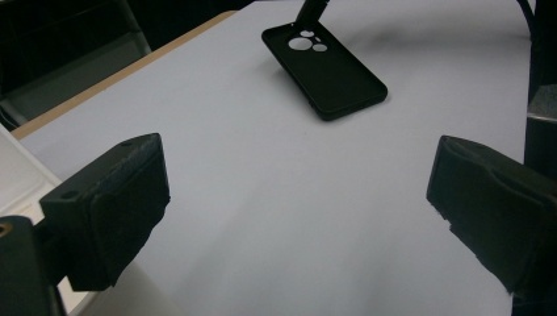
Operator: Is pixel (339, 63) nearer the camera than pixel (431, 212), or is it the reverse?
Robot: It's pixel (431, 212).
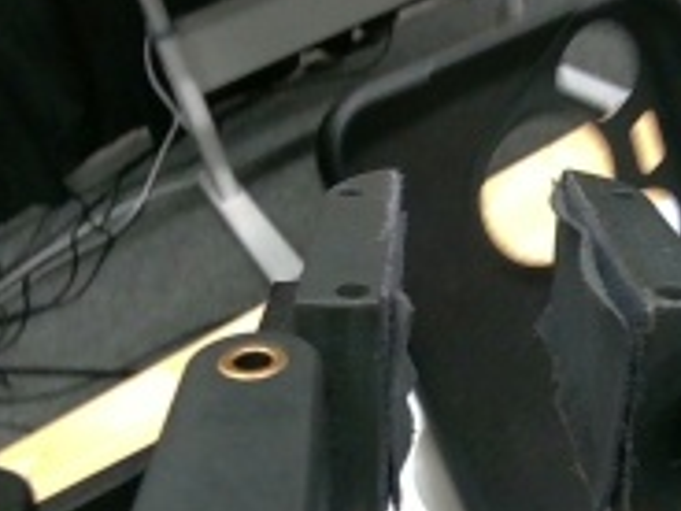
Operator: Is pixel (594, 431) nearer the camera than pixel (212, 101), or is it the reverse?
Robot: It's pixel (594, 431).
